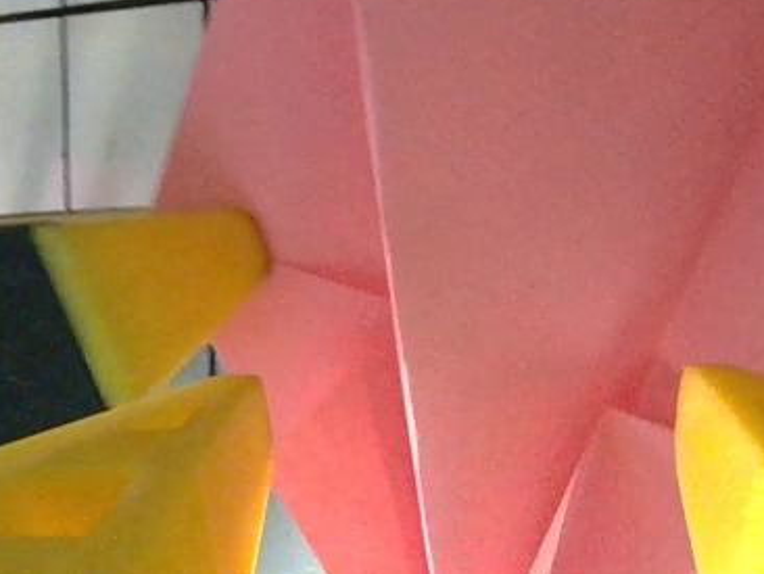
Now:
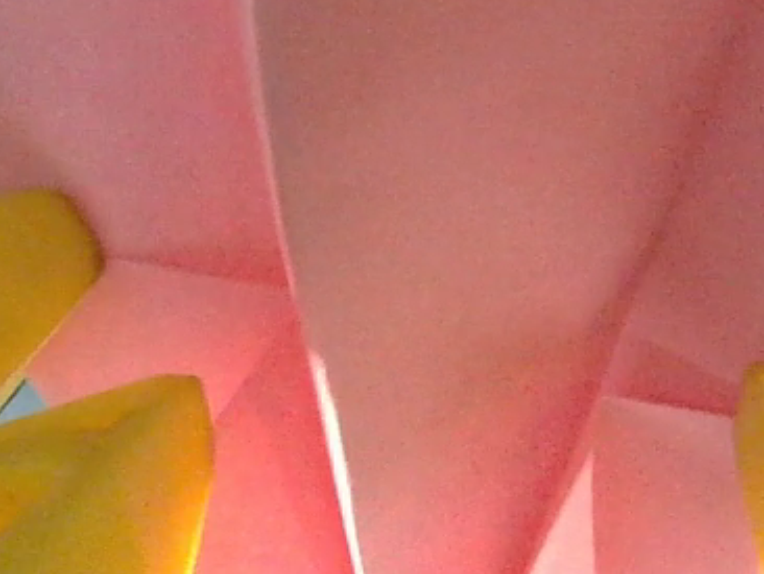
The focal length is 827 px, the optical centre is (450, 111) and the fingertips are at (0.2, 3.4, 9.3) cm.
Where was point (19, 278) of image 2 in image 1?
[212, 273]
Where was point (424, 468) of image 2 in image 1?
[476, 452]
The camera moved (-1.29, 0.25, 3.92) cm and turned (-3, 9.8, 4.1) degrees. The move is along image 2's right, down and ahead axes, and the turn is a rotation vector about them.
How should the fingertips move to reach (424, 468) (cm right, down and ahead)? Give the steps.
Same point in image 1: (476, 452)
Lens distortion: small
Corrected for the turn = (476, 452) rotated by (3, -9.8, -4.1) degrees = (357, 407)
Shift in x = 357 - 424 = -67 px
Pixels from centre = 357 - 450 = -93 px
Depth = (focal length · move right - pixels from centre · move ahead) / shift = (827 · (-1.29) - (-93) · 3.92) / (-67) = (-1066.83 - (-364.56)) / (-67) = -702.27 / (-67) = 10.5 cm
Right of the camera = (x - centre x) · depth / focal length = (424 - 450) · 10.5 / 827 = -0.3 cm
Down from the camera = (y - centre y) · depth / focal length = (468 - 111) · 10.5 / 827 = 4.5 cm
Offset = (right, down, depth) - fingertips = (-0.3, 4.5, 10.5) - (0.2, 3.4, 9.3) = (-0.5, 1.1, 1.2) cm
If I closed now, would that point be between the fingertips? maybe
